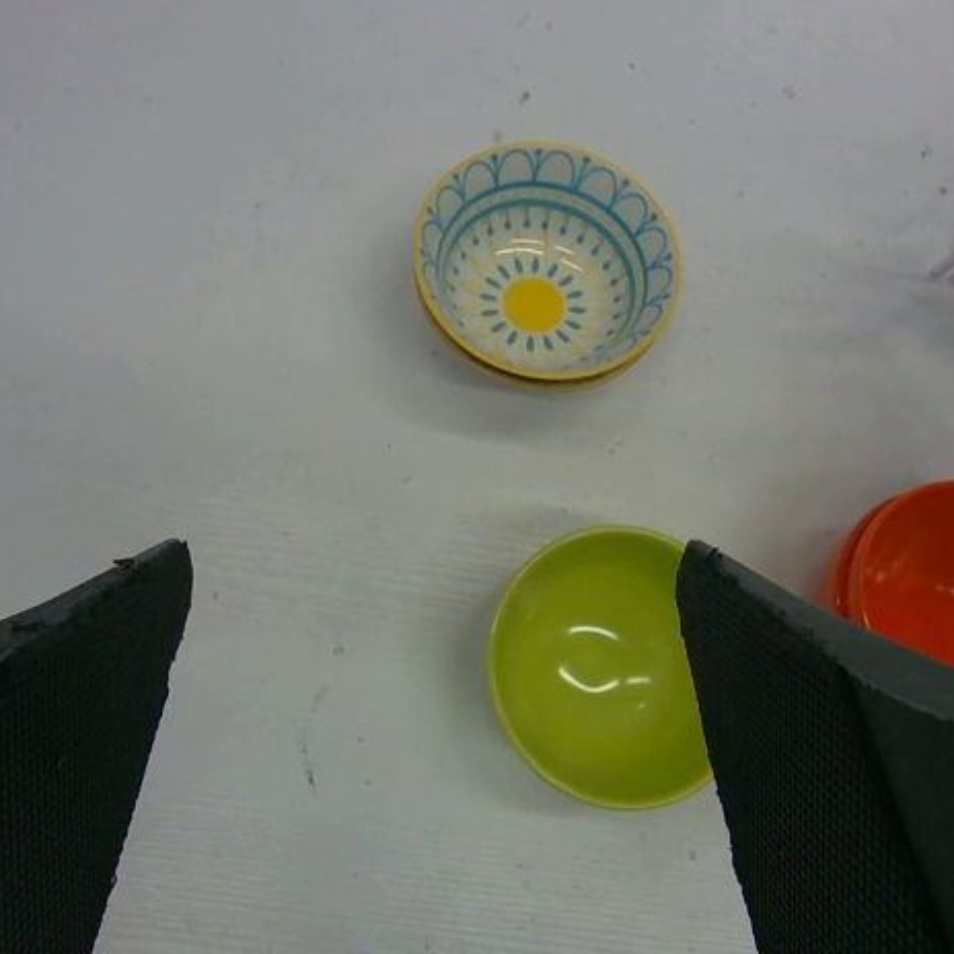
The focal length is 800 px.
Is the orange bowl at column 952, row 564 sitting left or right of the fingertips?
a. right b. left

a. right

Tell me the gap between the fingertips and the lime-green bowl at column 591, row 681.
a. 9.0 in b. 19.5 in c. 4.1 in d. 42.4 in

a. 9.0 in

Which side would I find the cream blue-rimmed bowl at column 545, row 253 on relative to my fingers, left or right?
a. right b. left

a. right

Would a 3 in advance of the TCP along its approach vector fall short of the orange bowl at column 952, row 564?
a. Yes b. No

a. Yes

